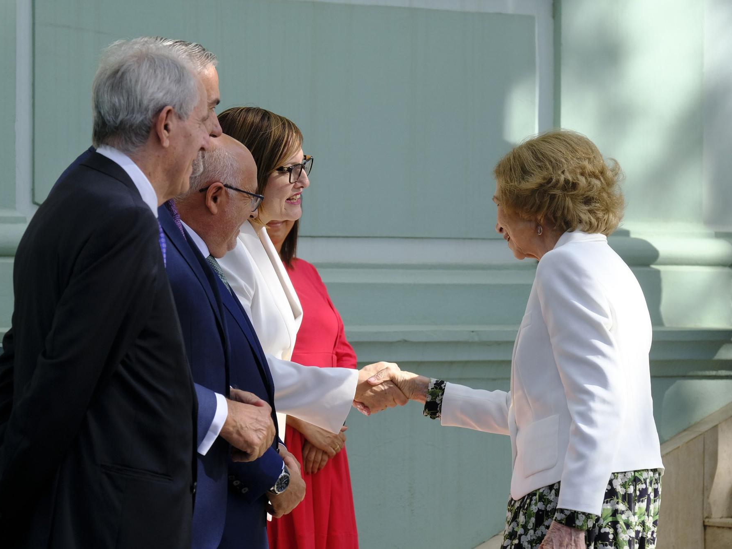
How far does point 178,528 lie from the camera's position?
3.51 metres

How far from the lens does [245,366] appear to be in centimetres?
461

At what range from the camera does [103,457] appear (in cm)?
334

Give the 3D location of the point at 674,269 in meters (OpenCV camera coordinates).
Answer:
(1.61, -0.02, 9.53)

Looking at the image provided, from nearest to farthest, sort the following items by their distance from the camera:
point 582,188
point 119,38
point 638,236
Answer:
point 582,188 → point 119,38 → point 638,236

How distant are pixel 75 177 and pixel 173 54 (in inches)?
17.7

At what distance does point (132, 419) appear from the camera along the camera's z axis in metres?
3.41

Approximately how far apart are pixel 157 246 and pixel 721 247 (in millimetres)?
6570

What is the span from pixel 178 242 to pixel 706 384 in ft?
18.5

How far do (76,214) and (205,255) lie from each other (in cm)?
129

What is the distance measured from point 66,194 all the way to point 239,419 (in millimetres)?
931

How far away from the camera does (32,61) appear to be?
7.88 metres

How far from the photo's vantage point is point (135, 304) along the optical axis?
132 inches

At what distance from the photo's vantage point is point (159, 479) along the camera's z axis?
11.3 feet

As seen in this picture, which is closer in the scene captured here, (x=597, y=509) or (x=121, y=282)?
(x=121, y=282)

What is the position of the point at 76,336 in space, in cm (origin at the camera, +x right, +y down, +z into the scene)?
(-51, 11, 322)

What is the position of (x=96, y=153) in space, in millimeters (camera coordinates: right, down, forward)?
(-535, -241, 3606)

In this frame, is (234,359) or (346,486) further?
(346,486)

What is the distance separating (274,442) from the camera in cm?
478

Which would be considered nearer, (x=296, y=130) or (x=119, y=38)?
(x=296, y=130)

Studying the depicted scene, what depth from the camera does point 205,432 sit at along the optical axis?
4037 mm

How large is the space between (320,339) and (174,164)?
2.57 m

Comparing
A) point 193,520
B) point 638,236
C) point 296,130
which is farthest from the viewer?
point 638,236
